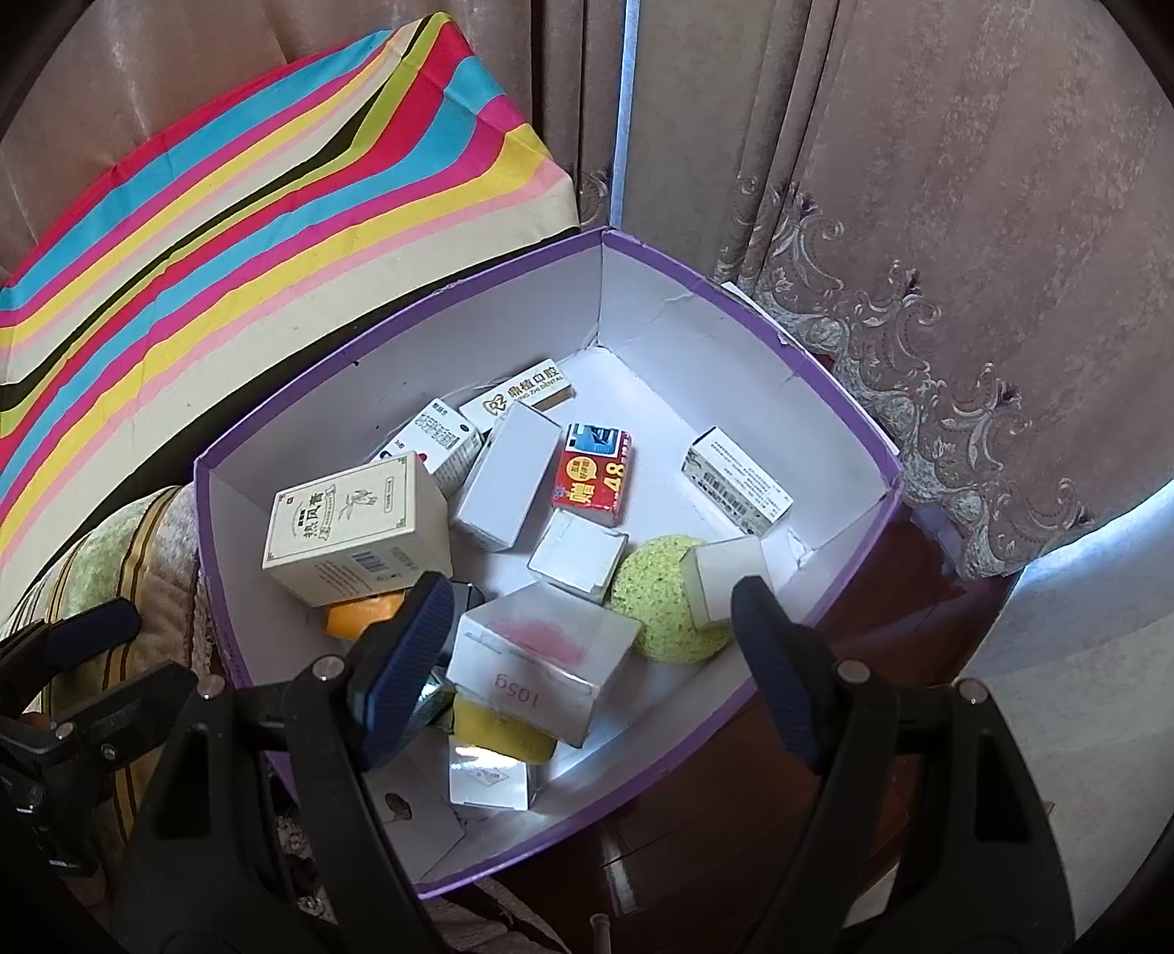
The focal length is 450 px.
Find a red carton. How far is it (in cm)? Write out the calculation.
Location: (593, 476)
Edges: (558, 467), (626, 479)
Apparent span = sqrt((626 - 558)**2 + (479 - 467)**2) = 69 px
Actual span ~ 4.3 cm
Distance from the camera = focal length * actual span / apparent span = 450 * 4.3 / 69 = 28.0 cm
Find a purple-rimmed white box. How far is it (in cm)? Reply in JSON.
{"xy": [828, 586], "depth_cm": 17.1}
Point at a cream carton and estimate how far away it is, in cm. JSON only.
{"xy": [352, 529], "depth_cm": 19.3}
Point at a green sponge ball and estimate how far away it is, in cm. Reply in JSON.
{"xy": [661, 601], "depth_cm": 25.2}
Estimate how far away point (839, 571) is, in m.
0.178
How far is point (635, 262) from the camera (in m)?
0.272
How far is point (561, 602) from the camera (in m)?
0.227
